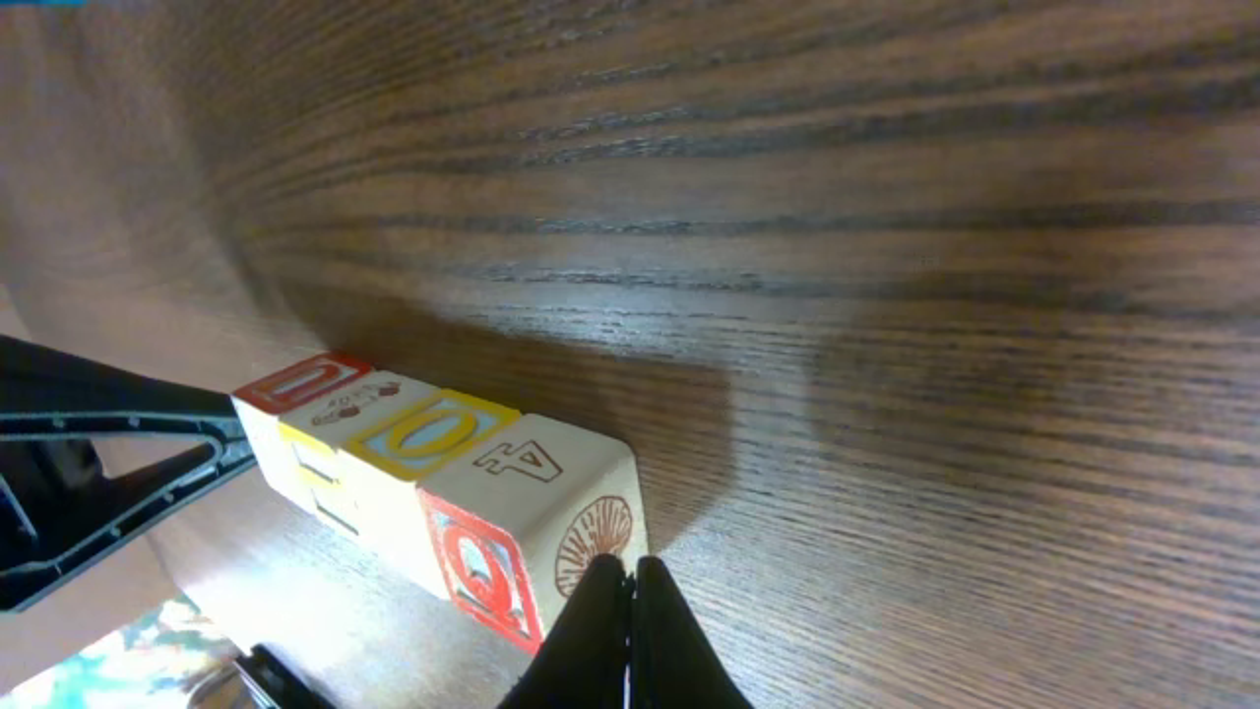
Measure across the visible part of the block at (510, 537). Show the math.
Actual size ≈ 4.5 cm
Edges: (450, 591), (620, 442)
Apparent size = sqrt((620 - 450)^2 + (591 - 442)^2) = 226 px
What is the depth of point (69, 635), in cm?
73.5
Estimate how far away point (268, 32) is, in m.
0.15
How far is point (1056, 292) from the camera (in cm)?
6.8
